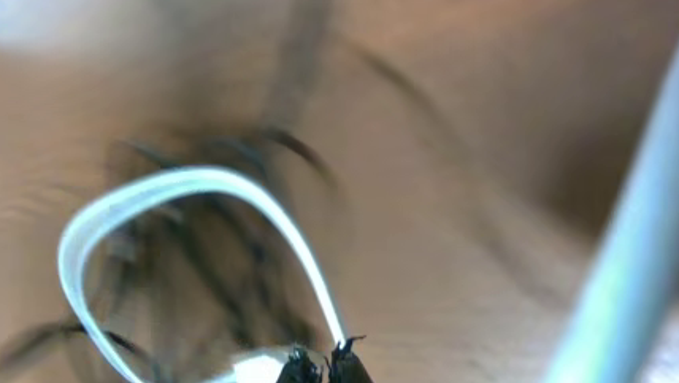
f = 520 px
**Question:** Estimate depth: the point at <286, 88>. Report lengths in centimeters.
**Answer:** 21.1 cm, roughly.

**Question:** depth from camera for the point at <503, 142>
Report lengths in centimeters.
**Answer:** Maybe 14.5 cm.

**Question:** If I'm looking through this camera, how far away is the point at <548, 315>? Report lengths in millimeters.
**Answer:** Estimated at 135 mm.

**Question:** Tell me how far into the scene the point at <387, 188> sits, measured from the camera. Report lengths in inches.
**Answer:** The point at <387, 188> sits about 6.8 in away.

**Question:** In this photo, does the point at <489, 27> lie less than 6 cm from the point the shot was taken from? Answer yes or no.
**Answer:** no

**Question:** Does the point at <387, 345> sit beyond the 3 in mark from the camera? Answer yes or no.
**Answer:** yes

